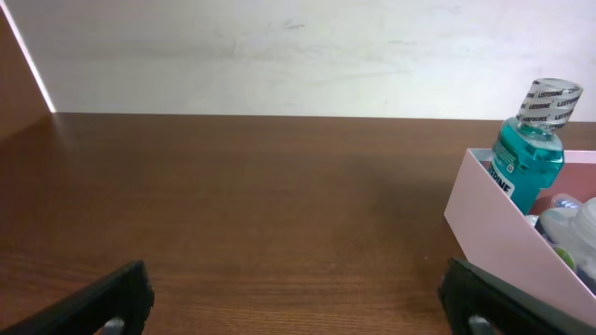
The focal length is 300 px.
[request] How far to the side of the end effector does the bottle near 528,157 lie? Answer in a sentence.
[reply] The lateral shift required before the jaws line up with the bottle near 528,157 is 183mm right.
[request] How far is the bottle near 528,157 in front of your fingers, counting only the direction they point? Answer in a sentence.
[reply] In the pointing direction, the distance still to close between the jaws and the bottle near 528,157 is 148mm.
